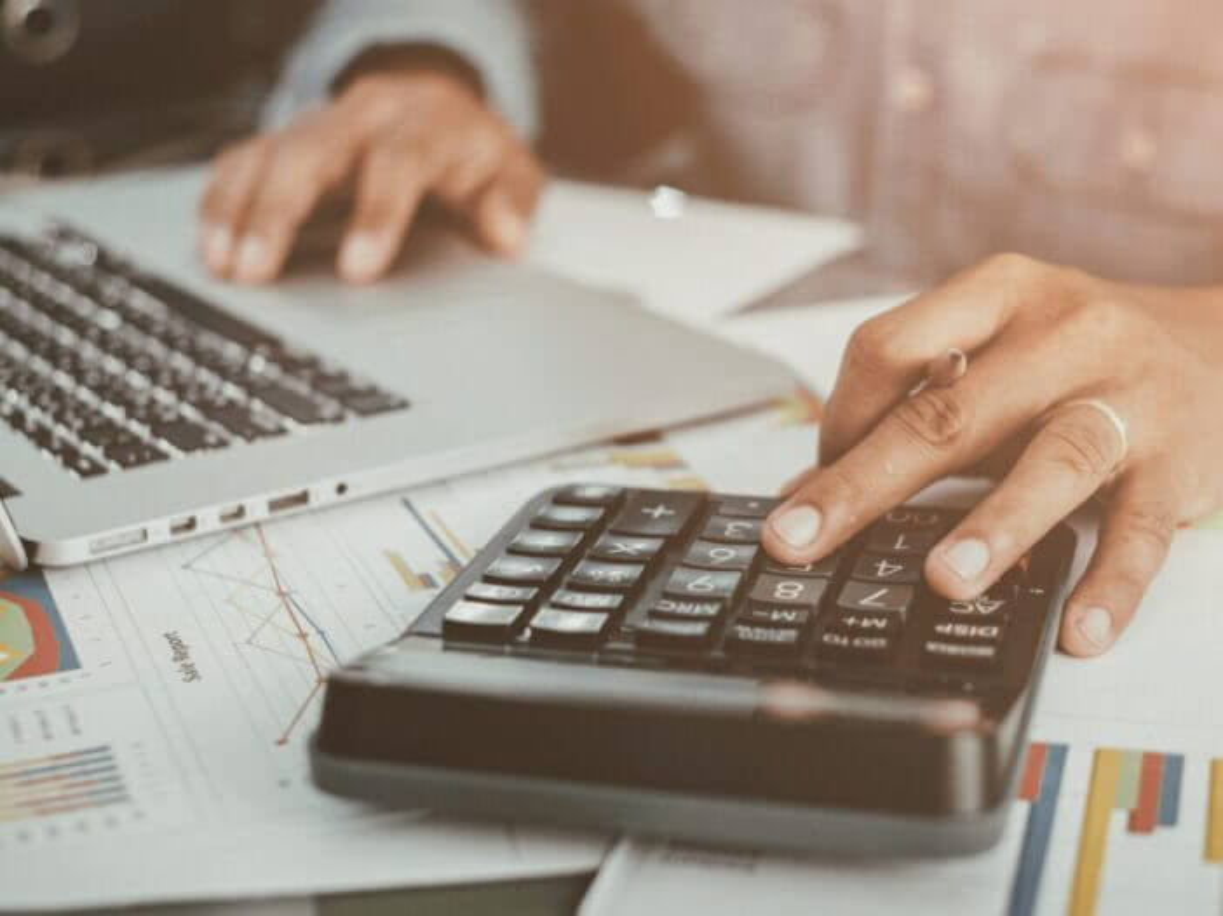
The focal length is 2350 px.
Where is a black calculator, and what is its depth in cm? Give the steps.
Pixel: (704, 683)
Endpoints: (328, 683), (1039, 678)
Size in the image = √((1039 − 328)² + (683 − 678)²) = 711 px
Physical size ≈ 14.7 cm
Distance = focal length × physical size ÷ size in the image = 2350 × 14.7 ÷ 711 = 48.6 cm
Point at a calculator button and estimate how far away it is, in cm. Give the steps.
Pixel: (657, 514)
Endpoints: (612, 523), (701, 502)
Size in the image = √((701 − 612)² + (523 − 502)²) = 91 px
Physical size ≈ 2.2 cm
Distance = focal length × physical size ÷ size in the image = 2350 × 2.2 ÷ 91 = 56.8 cm
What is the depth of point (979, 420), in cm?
59.5
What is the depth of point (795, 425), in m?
0.694
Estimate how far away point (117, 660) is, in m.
0.553
